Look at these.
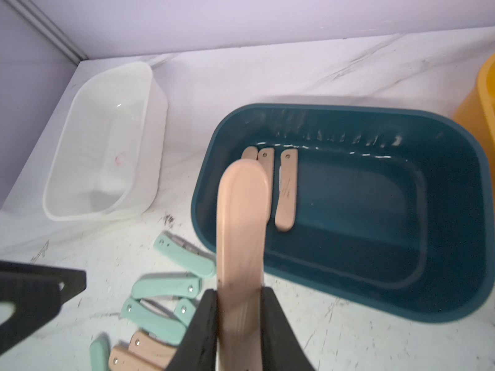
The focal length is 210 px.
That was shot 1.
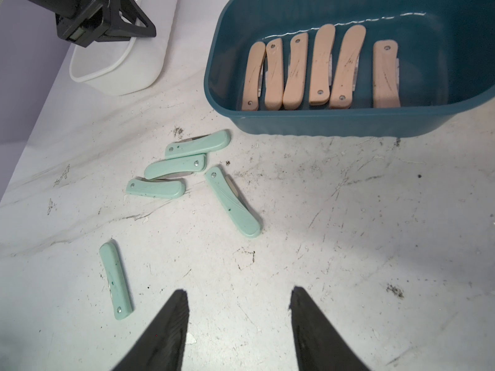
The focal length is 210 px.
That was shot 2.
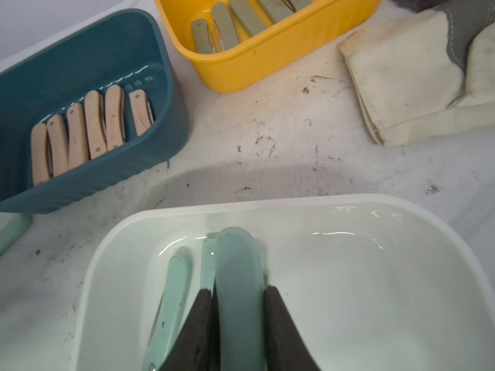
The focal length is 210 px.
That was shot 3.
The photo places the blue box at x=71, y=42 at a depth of 24 centimetres.
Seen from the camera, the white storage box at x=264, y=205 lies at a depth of 14 centimetres.
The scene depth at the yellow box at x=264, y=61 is 22 centimetres.
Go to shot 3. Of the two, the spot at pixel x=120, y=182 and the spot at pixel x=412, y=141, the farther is the spot at pixel x=120, y=182.
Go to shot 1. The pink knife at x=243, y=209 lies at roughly 9 centimetres from the camera.
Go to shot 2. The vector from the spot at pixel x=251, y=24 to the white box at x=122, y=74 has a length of 20 centimetres.
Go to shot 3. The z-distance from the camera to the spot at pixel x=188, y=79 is 26 centimetres.
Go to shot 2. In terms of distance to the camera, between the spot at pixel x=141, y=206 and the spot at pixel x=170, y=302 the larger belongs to the spot at pixel x=141, y=206.
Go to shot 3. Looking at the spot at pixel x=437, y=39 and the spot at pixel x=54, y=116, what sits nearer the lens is the spot at pixel x=437, y=39.
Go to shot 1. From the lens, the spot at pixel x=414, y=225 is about 22 centimetres away.
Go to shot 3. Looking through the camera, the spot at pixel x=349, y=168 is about 20 centimetres away.
